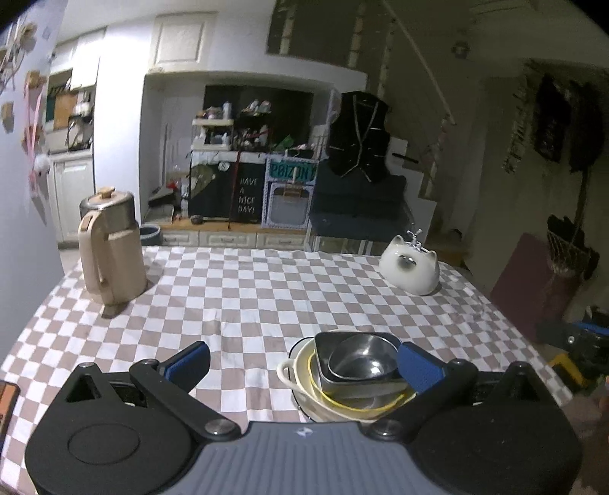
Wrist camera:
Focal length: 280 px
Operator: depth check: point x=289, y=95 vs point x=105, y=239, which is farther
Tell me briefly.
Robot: The farther one is point x=289, y=95.
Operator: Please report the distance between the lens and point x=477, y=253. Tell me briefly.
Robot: Roughly 274 cm from the viewpoint.
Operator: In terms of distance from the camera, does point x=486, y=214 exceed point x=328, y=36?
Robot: Yes.
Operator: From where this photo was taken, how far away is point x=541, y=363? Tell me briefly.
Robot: Estimated at 50 cm.
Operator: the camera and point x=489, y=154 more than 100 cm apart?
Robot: Yes.
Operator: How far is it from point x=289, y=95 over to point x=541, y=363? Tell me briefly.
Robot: 249 cm
